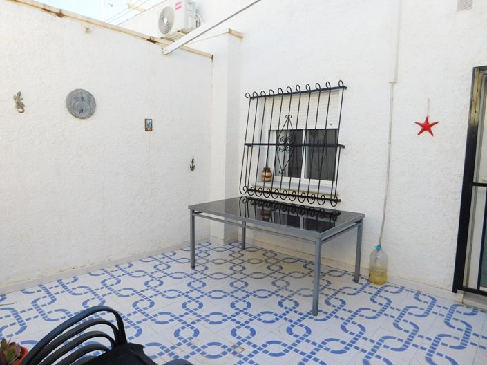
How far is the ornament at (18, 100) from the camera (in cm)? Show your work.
Opposite edges: (17, 92), (22, 113)
Physical size ≈ 20.4 cm
Size in the image = √((22 − 17)² + (113 − 92)²) = 22 px
Focal length ≈ 320 px
Depth = focal length × physical size ÷ size in the image = 320 × 20.4 ÷ 22 = 296.7 cm
